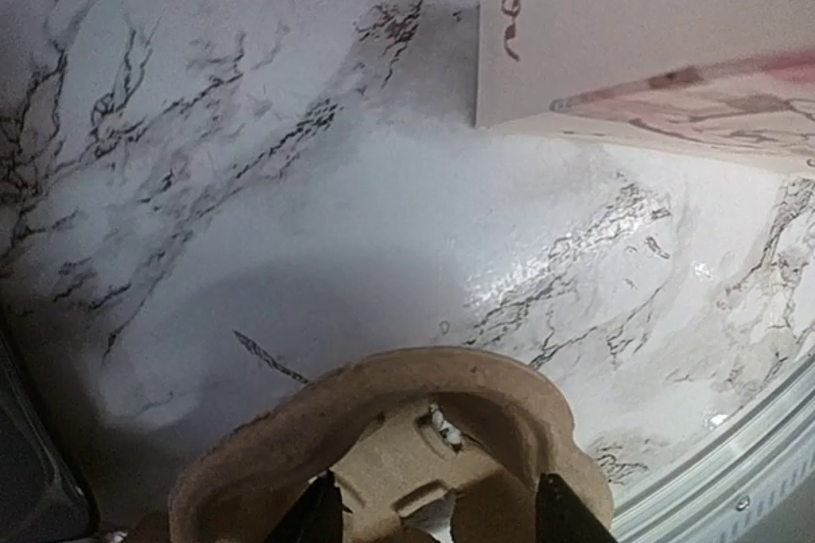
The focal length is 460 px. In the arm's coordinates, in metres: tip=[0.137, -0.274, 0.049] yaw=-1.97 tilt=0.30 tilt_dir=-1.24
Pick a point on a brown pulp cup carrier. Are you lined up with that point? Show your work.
Brown pulp cup carrier: at (364, 421)
Spot straight below the gripper: (409, 412)
Gap right in the image ≈ -0.015 m
Gap up in the image ≈ 0.024 m
Image right, in the arm's axes = (cos(yaw), sin(yaw)) = (cos(-1.97), sin(-1.97)) = (-0.389, -0.921)
Image up, in the arm's axes = (-sin(yaw), cos(yaw)) = (0.921, -0.389)
Move = gap right × image right + gap up × image up = -0.015 × (-0.389, -0.921) + 0.024 × (0.921, -0.389) = (0.028, 0.004) m
Target = tip + move = (0.137, -0.274) + (0.028, 0.004) = (0.165, -0.270) m
Distance to move = √(0.028² + 0.004²) = 0.028 m
Lined up (within 0.02 m)? 0.028 ≥ 0.02, so no
